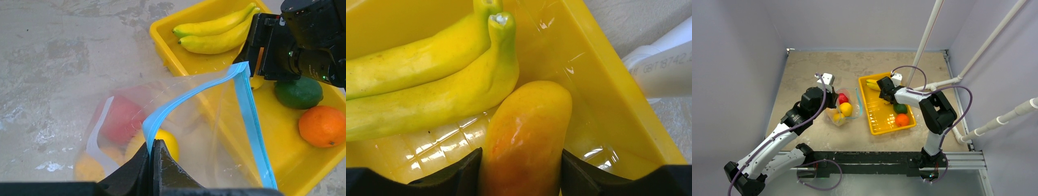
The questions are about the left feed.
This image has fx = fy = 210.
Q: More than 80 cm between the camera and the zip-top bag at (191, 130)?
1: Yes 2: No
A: 2: No
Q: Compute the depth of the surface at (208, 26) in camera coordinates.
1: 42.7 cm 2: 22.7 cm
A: 1: 42.7 cm
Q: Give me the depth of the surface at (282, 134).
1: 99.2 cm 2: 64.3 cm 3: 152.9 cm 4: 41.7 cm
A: 4: 41.7 cm
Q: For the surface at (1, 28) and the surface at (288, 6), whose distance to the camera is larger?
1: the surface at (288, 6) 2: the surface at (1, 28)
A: 2: the surface at (1, 28)
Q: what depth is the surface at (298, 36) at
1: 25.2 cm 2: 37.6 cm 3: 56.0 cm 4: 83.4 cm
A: 1: 25.2 cm
